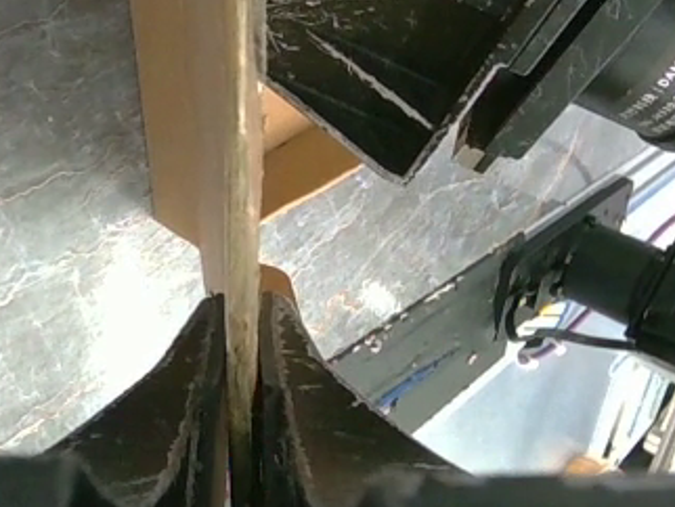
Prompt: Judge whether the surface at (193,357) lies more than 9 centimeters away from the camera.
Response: Yes.

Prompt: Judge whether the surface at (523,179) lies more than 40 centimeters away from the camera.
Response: Yes.

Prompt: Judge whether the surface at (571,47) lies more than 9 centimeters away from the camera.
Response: Yes.

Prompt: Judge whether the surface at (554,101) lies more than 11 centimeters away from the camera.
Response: Yes.

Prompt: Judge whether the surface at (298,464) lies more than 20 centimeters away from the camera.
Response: No.

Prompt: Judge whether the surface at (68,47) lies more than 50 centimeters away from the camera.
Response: No.

